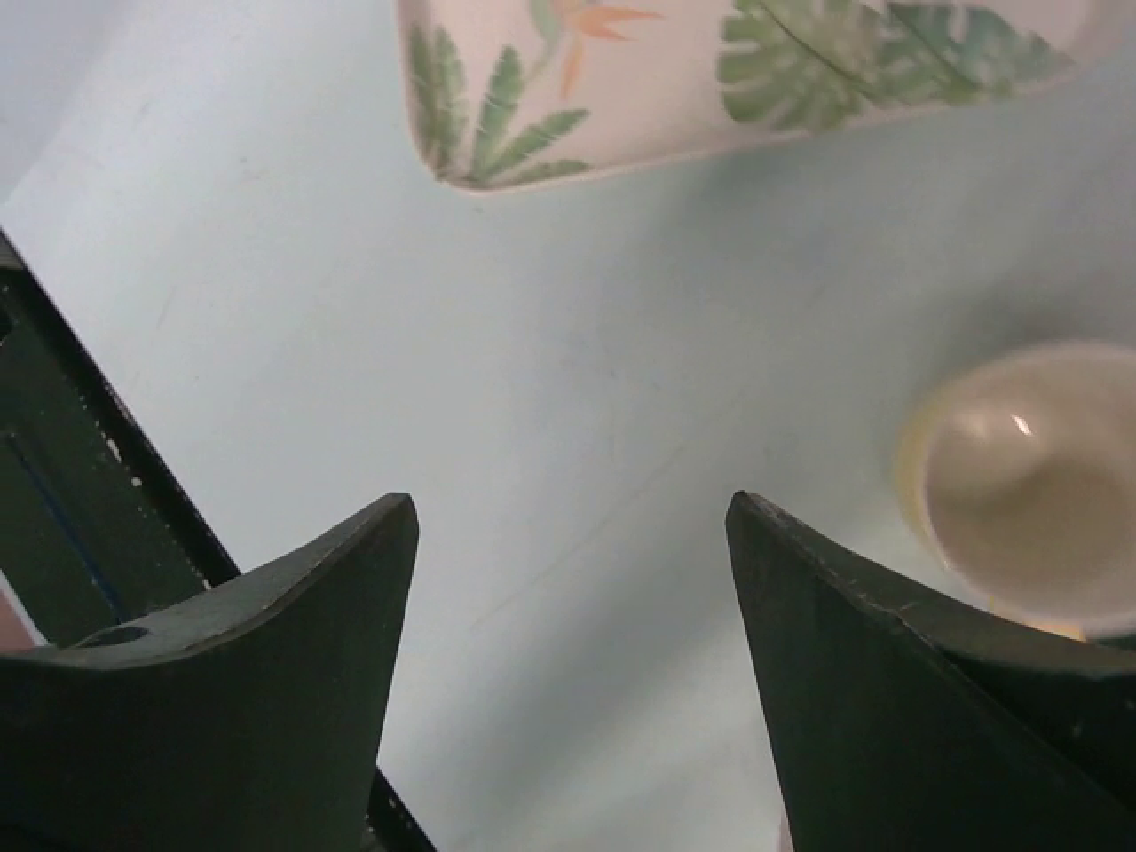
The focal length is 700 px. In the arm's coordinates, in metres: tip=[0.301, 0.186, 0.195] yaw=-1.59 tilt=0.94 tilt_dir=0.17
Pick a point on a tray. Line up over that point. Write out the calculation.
Tray: at (529, 93)
Spot straight below the gripper: (671, 476)
Error right in the picture ≈ -0.065 m
Error up in the picture ≈ 0.184 m
Picture right, in the arm's axes = (cos(yaw), sin(yaw)) = (cos(-1.59), sin(-1.59)) = (-0.019, -1.000)
Picture up, in the arm's axes = (-sin(yaw), cos(yaw)) = (1.000, -0.019)
Move = error right × picture right + error up × picture up = -0.065 × (-0.019, -1.000) + 0.184 × (1.000, -0.019) = (0.185, 0.062) m
New position = tip + move = (0.301, 0.186) + (0.185, 0.062) = (0.486, 0.248) m
Length of the move = √(0.185² + 0.062²) = 0.195 m
Already lined up (within 0.02 m)? 0.195 ≥ 0.02, so no
